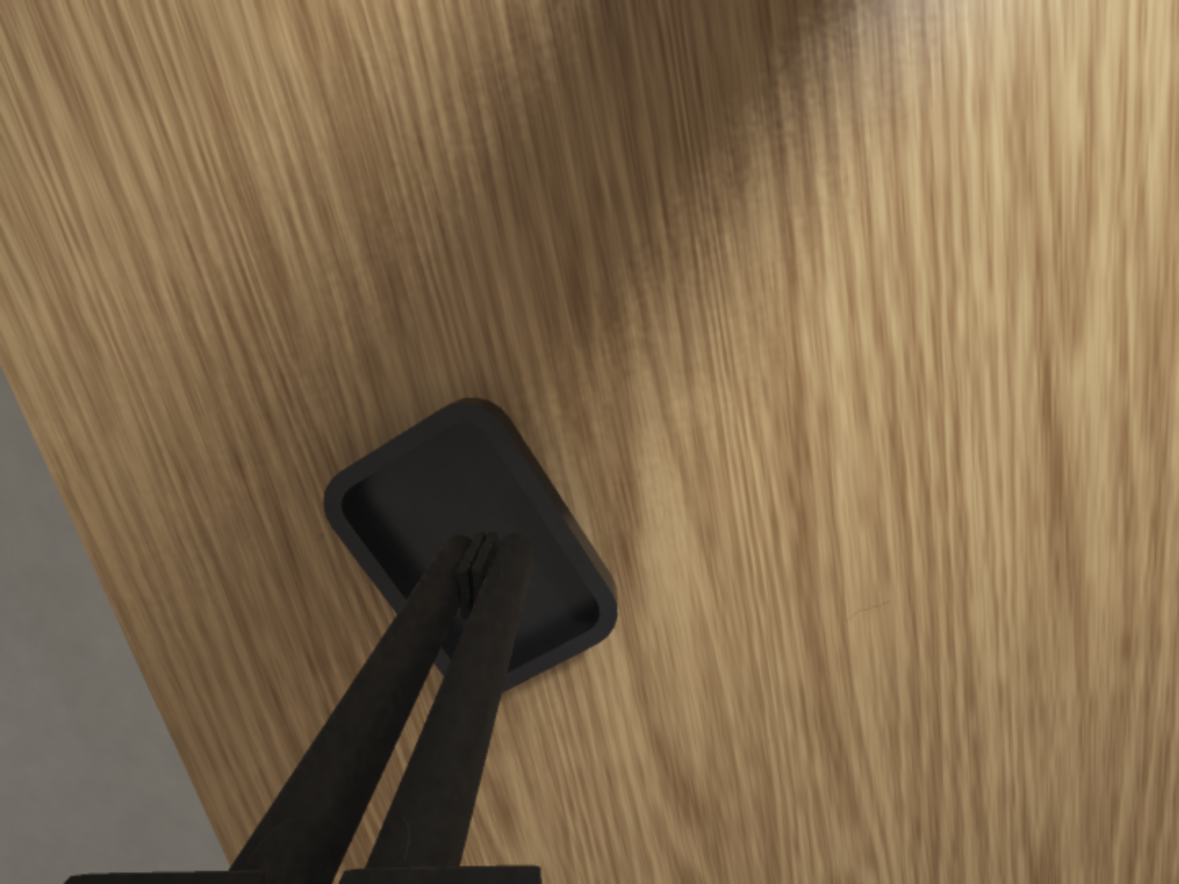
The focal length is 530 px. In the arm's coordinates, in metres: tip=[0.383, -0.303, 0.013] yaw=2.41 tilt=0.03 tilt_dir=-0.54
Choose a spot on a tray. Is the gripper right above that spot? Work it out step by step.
Tray: pixel (470, 501)
Going straight down, the gripper lands at: (527, 476)
Offset right in the picture ≈ -0.026 m
Offset up in the picture ≈ -0.014 m
Picture right, in the arm's axes = (cos(yaw), sin(yaw)) = (cos(2.41), sin(2.41)) = (-0.744, 0.668)
Picture up, in the arm's axes = (-sin(yaw), cos(yaw)) = (-0.668, -0.744)
Move = offset right × picture right + offset up × picture up = -0.026 × (-0.744, 0.668) + (-0.014) × (-0.668, -0.744) = (0.029, -0.007) m
New position = tip + move = (0.383, -0.303) + (0.029, -0.007) = (0.412, -0.310) m
Length of the move = √(0.029² + (-0.007)²) = 0.030 m
Lined up (within 0.02 m)? 0.030 ≥ 0.02, so no
